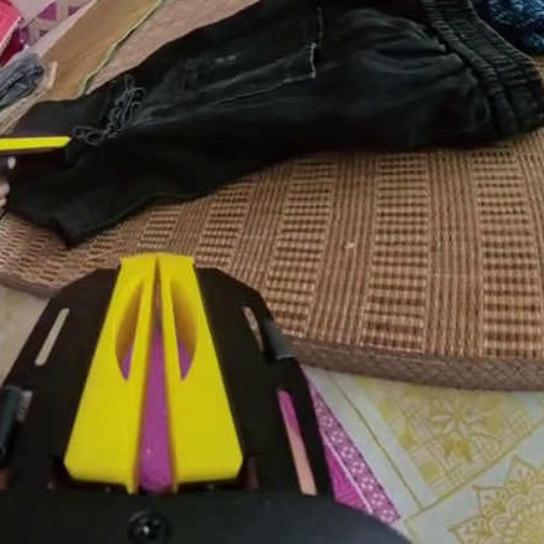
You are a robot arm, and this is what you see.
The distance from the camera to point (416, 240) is 25.4 cm.
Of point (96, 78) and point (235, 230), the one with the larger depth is point (96, 78).
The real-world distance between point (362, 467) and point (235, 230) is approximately 21.8 cm.
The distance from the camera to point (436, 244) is 24.7 cm.
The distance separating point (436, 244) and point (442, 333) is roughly 6.4 cm.
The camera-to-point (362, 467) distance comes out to 22.3 cm.
